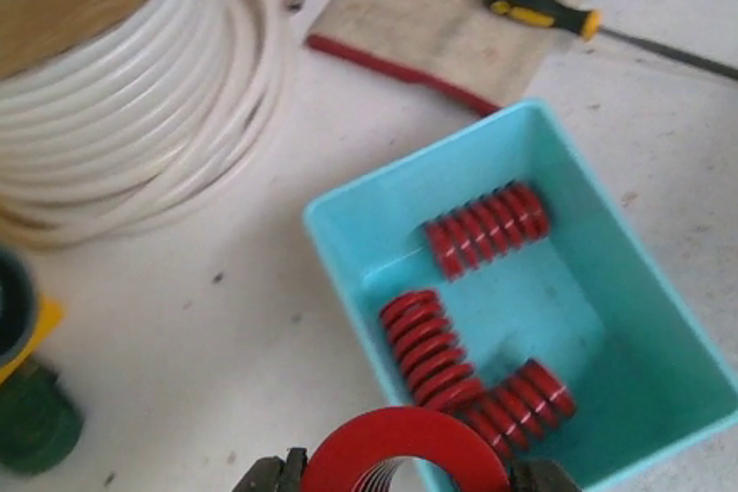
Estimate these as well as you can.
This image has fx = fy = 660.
How long does the large red spring seen at 503,221 measure from end to end? Round it.

5 centimeters.

How far from the teal bin seen at 581,302 is the large red spring seen at 503,221? Round it.

5 centimeters.

Tell me how wide the large red spring seen at 503,221 is. Round it.

3 centimeters.

